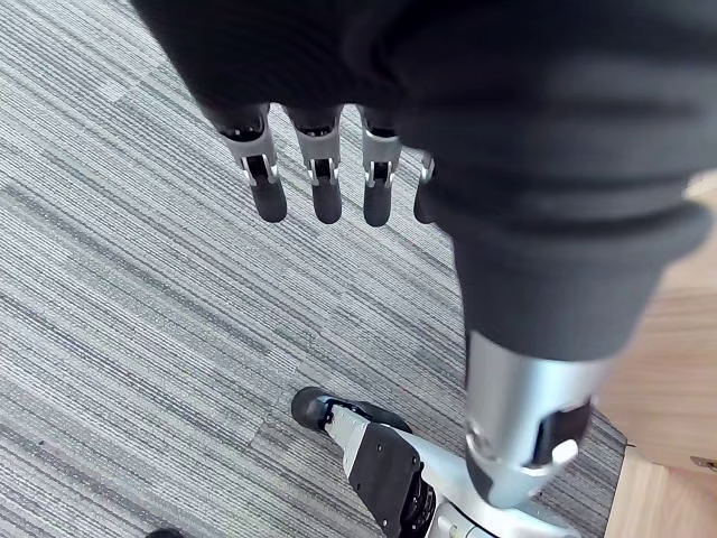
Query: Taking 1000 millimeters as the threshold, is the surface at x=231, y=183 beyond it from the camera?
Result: no
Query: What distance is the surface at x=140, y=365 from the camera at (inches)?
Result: about 17.8 inches
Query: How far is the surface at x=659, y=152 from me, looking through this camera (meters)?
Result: about 0.037 meters
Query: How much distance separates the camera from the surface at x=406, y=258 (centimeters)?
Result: about 60.5 centimeters
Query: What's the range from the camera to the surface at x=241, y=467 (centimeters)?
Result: about 45.5 centimeters
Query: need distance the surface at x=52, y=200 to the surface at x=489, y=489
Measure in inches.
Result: about 24.8 inches
